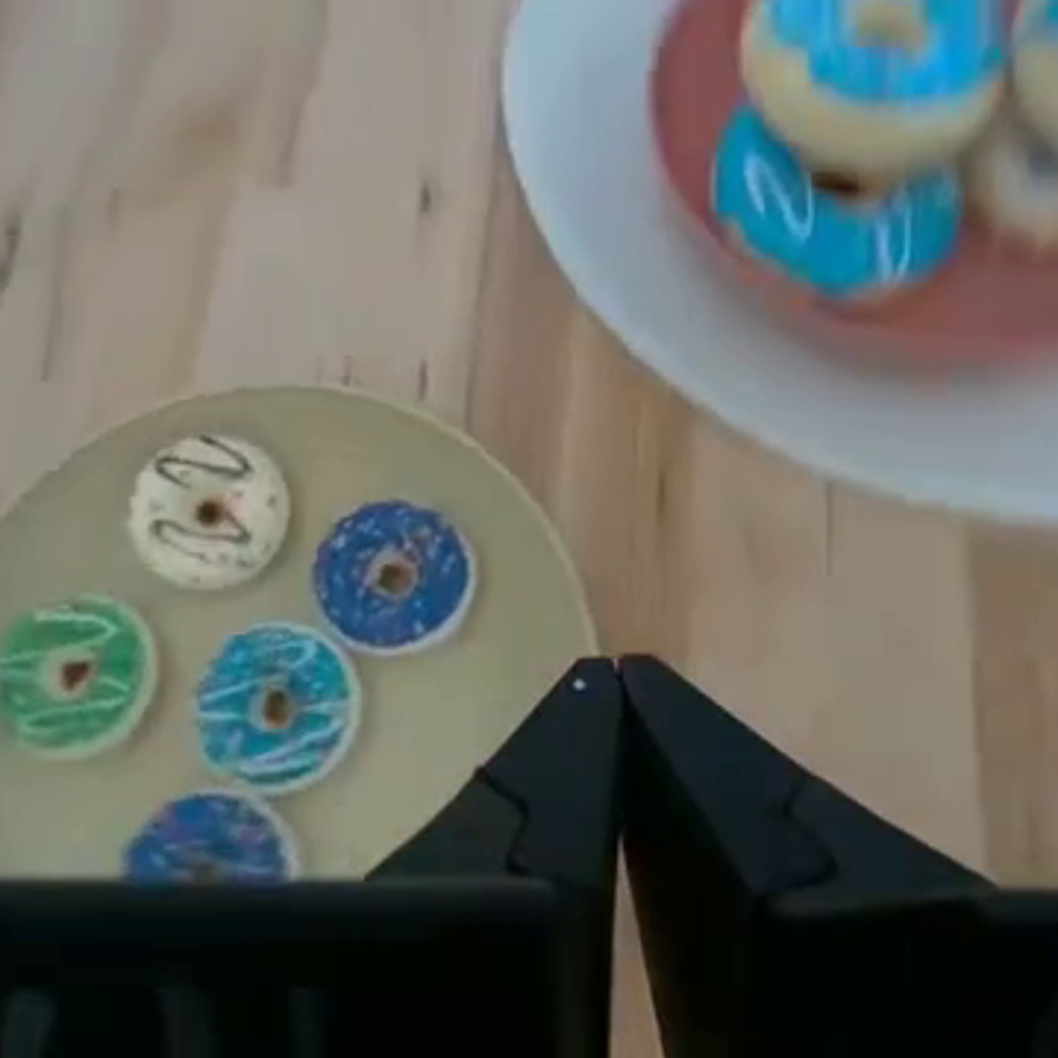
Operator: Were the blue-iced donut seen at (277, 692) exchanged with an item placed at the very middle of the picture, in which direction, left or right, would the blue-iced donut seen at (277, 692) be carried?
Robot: right
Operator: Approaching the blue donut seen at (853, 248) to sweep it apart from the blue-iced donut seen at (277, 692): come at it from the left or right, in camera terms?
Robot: left
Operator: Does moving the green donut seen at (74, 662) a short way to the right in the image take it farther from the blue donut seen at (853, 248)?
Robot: no
